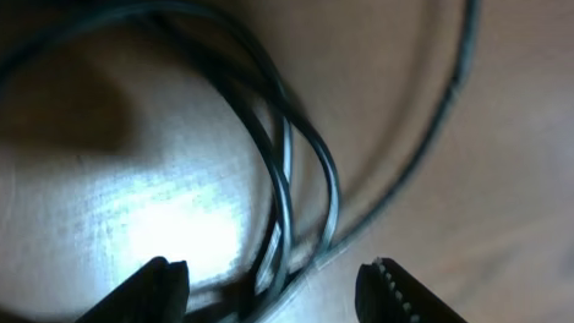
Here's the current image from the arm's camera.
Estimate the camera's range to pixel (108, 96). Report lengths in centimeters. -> Approx. 10.9 centimeters
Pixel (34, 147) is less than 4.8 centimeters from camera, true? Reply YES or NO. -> NO
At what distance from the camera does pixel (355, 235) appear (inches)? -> Approx. 6.3 inches
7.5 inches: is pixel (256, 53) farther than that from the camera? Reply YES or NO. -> NO
